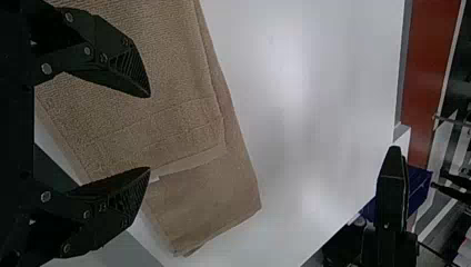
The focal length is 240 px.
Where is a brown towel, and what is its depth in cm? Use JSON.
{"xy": [201, 199], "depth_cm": 34.6}
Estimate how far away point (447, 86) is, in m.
2.855
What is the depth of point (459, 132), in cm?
374.3
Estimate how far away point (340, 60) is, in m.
0.408
